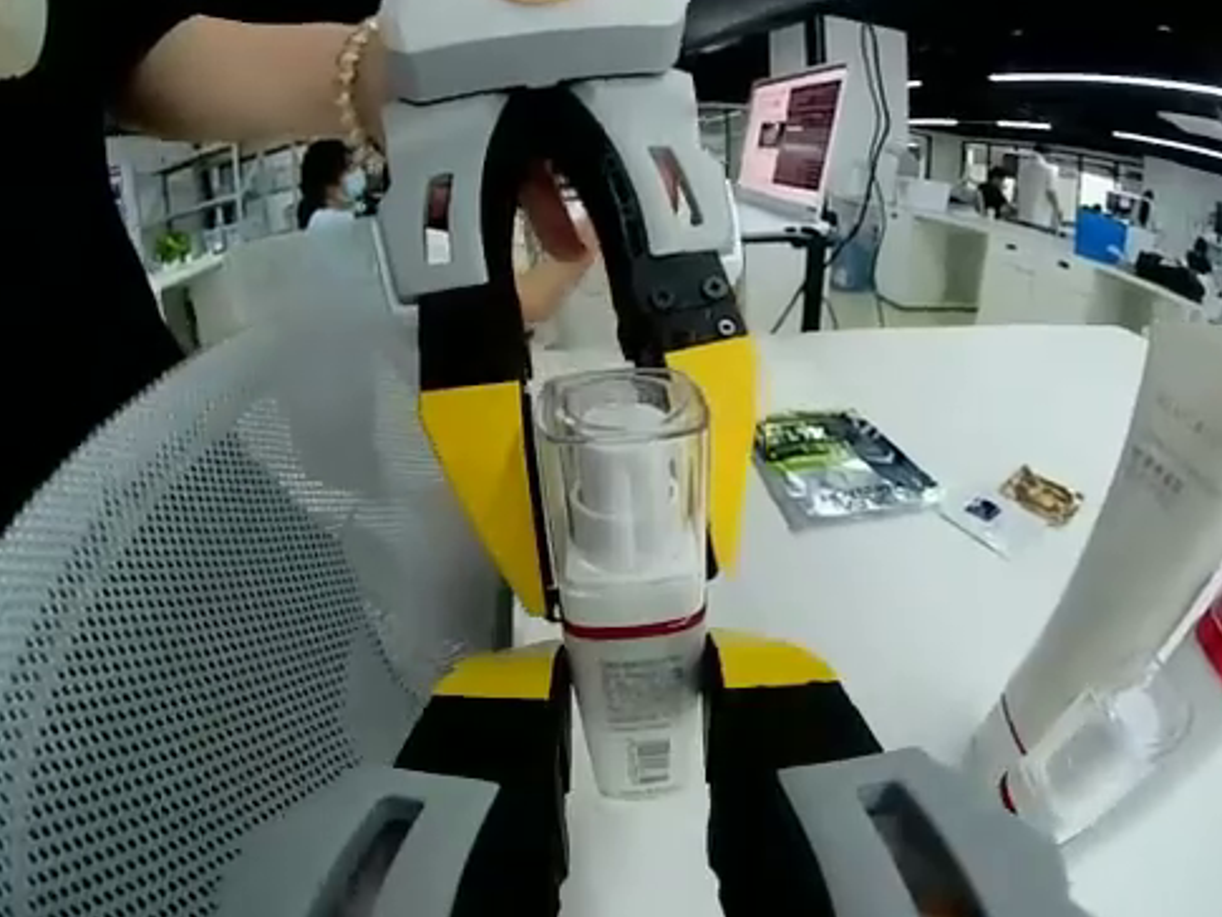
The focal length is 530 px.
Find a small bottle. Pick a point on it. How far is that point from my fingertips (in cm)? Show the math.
Where the fingertips would meet: pixel (681, 626), depth ≈ 12.8 cm
Small bottle: pixel (626, 429), depth ≈ 8.5 cm
Forward = object depth − fingertip depth = 8.5 − 12.8 = -4.3 cm
Right of the fingertips ≈ -1.3 cm
Down from the fingertips ≈ -5.2 cm
Straight-line distance = √(forward² + right² + down²) = √((-4.3)² + (-1.3)² + (-5.2)²) = 6.9 cm
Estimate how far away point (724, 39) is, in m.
0.722
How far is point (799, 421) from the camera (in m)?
0.436
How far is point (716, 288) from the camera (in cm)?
11.6
